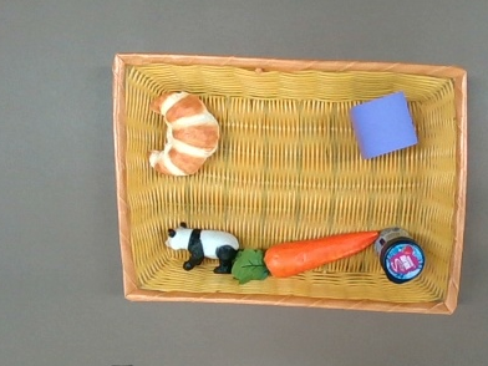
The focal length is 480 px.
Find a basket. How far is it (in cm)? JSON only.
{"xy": [288, 177], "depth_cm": 61.1}
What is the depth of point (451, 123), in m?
0.550
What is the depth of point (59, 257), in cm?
63.1
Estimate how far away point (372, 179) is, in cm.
60.8
